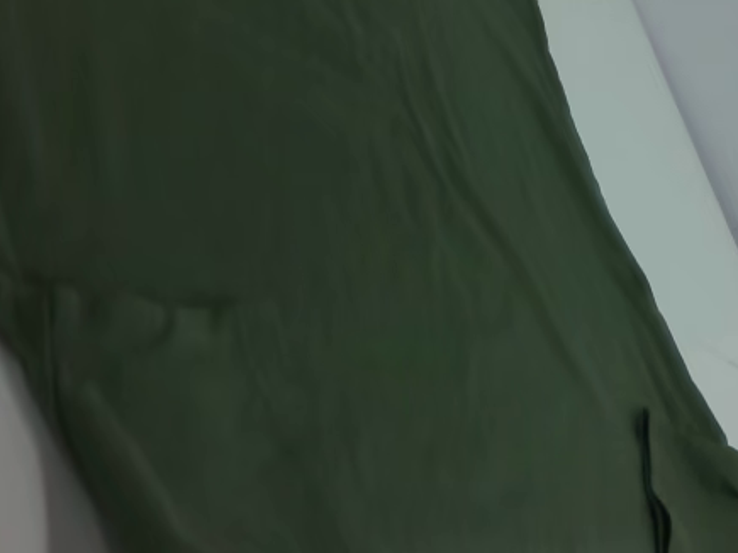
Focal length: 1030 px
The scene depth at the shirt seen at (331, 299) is 38.0 cm.
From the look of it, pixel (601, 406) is 53.3 cm from the camera.
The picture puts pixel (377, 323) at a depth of 39.9 cm.
